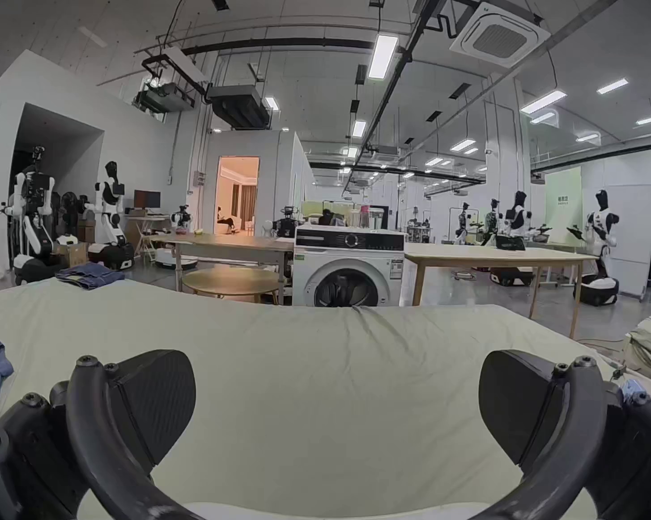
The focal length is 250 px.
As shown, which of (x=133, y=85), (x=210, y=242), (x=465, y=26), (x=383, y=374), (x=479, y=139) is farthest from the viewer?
(x=479, y=139)

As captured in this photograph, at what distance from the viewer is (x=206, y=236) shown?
163.1 centimetres

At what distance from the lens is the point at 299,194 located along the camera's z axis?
737.7 centimetres

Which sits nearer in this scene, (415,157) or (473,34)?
(473,34)

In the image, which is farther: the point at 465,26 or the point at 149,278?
the point at 149,278

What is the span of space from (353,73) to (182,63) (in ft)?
16.211

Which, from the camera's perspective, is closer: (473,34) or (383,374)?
(383,374)

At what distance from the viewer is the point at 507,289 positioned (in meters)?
3.225

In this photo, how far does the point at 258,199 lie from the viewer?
6.097 m

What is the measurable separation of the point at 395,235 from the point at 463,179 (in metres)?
7.265

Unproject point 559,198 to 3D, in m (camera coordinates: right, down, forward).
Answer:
(4.390, -1.002, 3.330)

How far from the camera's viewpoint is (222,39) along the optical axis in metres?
3.947

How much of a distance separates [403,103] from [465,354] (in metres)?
9.064

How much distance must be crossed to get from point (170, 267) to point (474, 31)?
527.1 centimetres

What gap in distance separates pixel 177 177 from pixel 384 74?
5049mm

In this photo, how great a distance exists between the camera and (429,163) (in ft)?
24.078

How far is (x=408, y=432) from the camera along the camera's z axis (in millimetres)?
334

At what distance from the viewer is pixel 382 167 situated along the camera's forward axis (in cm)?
752.0

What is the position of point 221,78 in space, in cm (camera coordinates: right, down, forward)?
(-286.6, -473.9, 524.7)

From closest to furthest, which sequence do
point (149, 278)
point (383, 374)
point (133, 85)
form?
point (383, 374), point (149, 278), point (133, 85)

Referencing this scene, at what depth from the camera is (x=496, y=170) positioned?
527.0 cm

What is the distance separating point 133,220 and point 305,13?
4884mm

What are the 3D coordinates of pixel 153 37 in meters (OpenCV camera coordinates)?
(-3.912, -4.655, 3.198)
